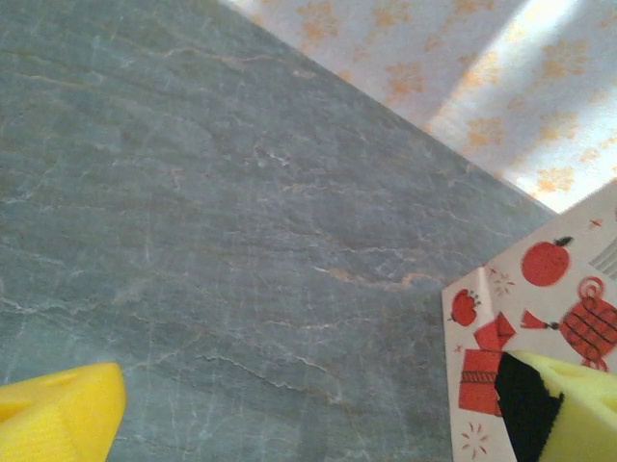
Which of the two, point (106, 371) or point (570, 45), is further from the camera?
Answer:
Between point (106, 371) and point (570, 45), the more distant from the lens is point (570, 45).
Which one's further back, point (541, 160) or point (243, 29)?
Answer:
Comparing point (243, 29) and point (541, 160), the more distant object is point (541, 160).
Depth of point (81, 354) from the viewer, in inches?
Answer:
The z-distance from the camera to point (81, 354) is 8.2 in.
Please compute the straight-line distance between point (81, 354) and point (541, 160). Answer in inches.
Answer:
The real-world distance between point (81, 354) and point (541, 160) is approximately 24.4 in.
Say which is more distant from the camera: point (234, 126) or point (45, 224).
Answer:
Comparing point (45, 224) and point (234, 126), the more distant object is point (234, 126).
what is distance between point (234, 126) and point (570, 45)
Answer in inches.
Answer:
Point (570, 45) lies at a distance from point (234, 126) of about 16.4 in.
